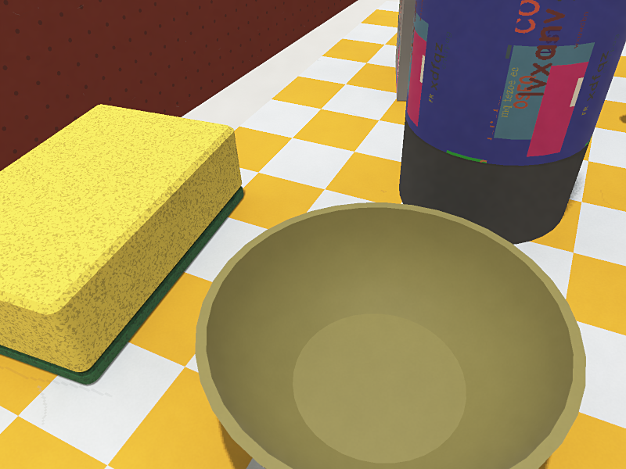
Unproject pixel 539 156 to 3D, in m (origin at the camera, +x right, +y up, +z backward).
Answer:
(0.083, 0.029, -0.191)

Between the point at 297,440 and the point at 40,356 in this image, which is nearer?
the point at 297,440

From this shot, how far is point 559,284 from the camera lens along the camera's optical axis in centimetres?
20.1

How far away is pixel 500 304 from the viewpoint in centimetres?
16.8

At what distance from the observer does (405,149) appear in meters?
0.228

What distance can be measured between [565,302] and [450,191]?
0.074 metres

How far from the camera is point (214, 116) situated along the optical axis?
317 millimetres

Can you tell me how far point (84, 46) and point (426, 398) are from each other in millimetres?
580

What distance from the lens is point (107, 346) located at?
175 mm

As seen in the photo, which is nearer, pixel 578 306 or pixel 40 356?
pixel 40 356

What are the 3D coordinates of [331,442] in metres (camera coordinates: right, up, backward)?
(0.005, -0.061, -0.151)

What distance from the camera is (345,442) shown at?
0.496ft

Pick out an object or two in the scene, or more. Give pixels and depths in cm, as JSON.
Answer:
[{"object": "sponge", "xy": [106, 231], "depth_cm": 17.4}]

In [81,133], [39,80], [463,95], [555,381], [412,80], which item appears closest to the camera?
[555,381]

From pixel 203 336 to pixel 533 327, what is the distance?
9.7 cm

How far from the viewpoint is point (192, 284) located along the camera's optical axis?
8.19 inches

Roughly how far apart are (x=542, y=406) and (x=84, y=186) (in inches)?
6.68

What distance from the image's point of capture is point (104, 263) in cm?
16.5
